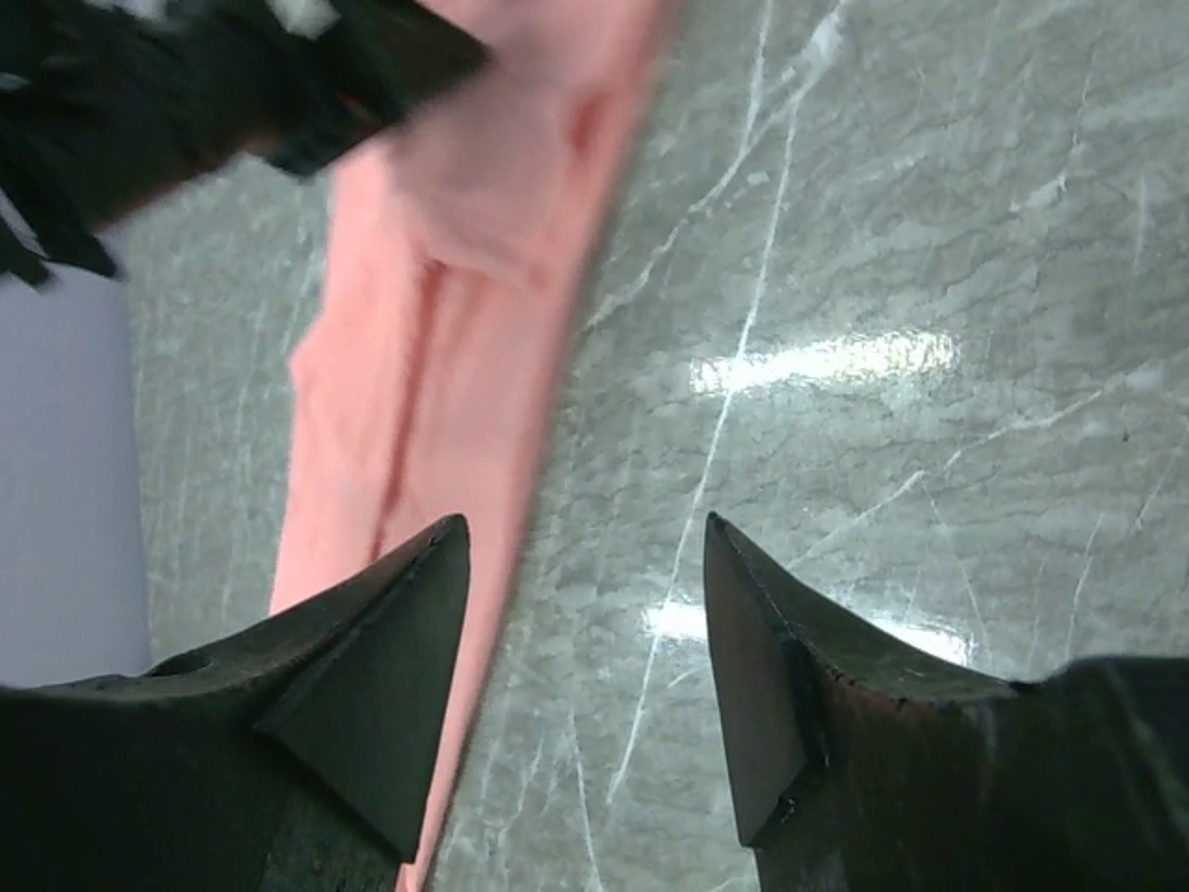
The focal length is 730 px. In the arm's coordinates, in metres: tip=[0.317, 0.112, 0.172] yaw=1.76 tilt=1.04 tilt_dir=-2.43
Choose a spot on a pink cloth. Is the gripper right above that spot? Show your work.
Pink cloth: at (469, 214)
Going straight down, the gripper lands at: (875, 482)
Error right in the image ≈ -0.216 m
Error up in the image ≈ 0.134 m
Image right, in the arm's axes = (cos(yaw), sin(yaw)) = (cos(1.76), sin(1.76)) = (-0.188, 0.982)
Image up, in the arm's axes = (-sin(yaw), cos(yaw)) = (-0.982, -0.188)
Move = error right × image right + error up × image up = -0.216 × (-0.188, 0.982) + 0.134 × (-0.982, -0.188) = (-0.091, -0.237) m
Target = tip + move = (0.317, 0.112) + (-0.091, -0.237) = (0.226, -0.125) m
Distance to move = √((-0.091)² + (-0.237)²) = 0.254 m
Lined up (within 0.02 m)? 0.254 ≥ 0.02, so no
